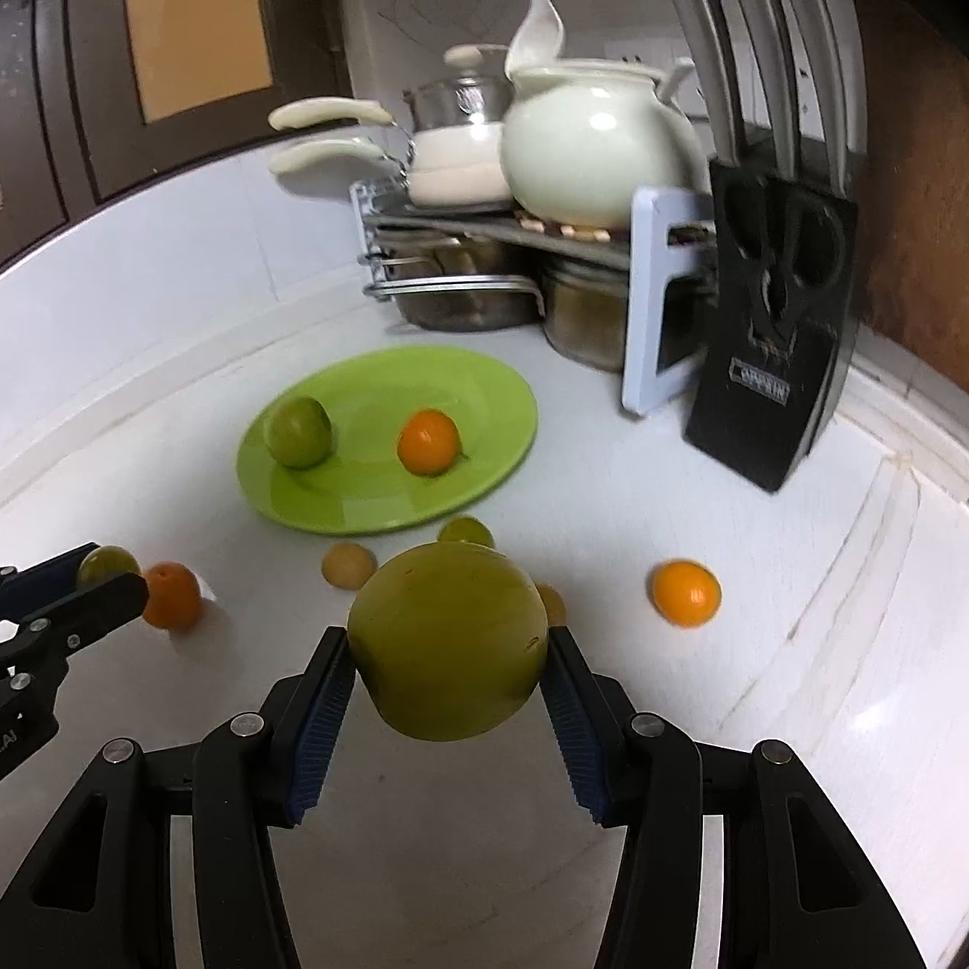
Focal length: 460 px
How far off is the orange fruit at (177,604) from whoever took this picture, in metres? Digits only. 0.221
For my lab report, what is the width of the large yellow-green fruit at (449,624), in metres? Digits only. 0.046
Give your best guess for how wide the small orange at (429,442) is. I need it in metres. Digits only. 0.037
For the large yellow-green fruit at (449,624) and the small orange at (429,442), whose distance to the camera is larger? small orange
